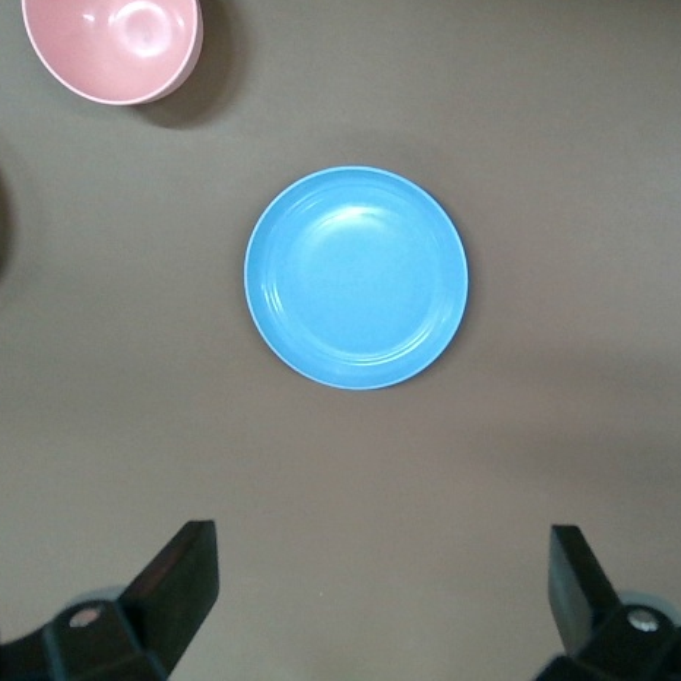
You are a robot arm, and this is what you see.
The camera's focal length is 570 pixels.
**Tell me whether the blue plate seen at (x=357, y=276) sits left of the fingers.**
yes

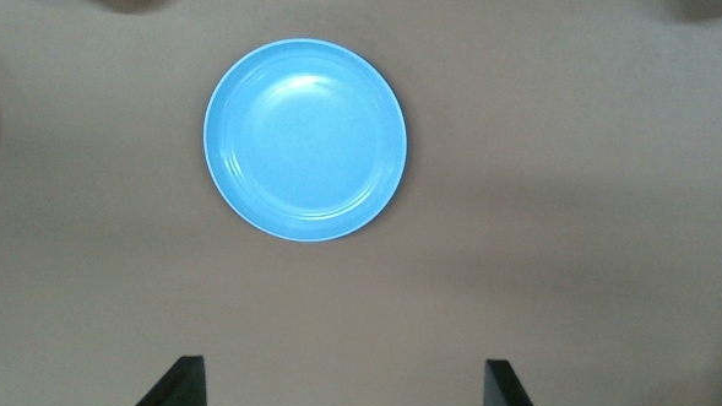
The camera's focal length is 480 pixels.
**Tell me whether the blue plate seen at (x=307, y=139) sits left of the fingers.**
yes

